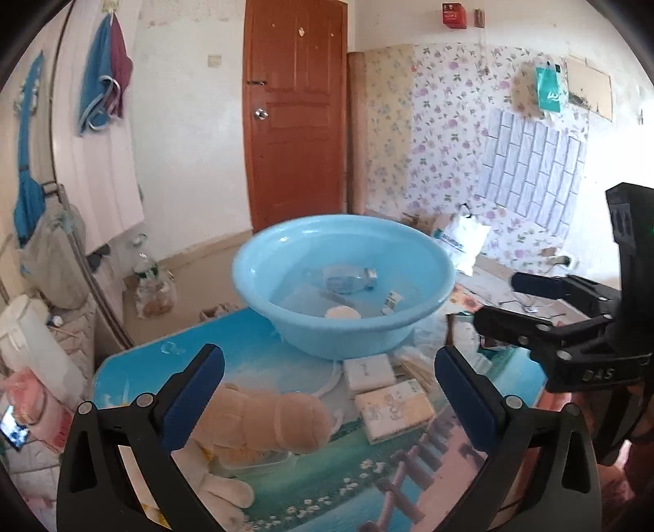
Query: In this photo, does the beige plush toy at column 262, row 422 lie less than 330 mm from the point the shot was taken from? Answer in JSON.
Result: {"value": true}
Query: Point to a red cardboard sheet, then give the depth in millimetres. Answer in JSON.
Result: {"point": null, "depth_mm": null}
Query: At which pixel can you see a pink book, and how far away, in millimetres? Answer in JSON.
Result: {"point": null, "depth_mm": null}
